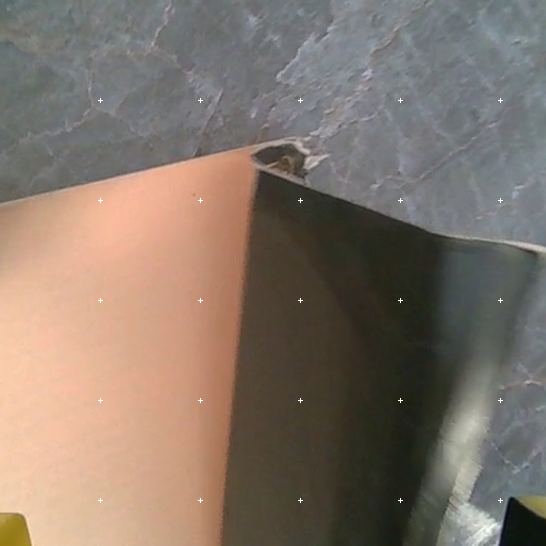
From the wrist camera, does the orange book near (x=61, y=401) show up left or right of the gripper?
Left.
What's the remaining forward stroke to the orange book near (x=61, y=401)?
Around 2.7 inches.
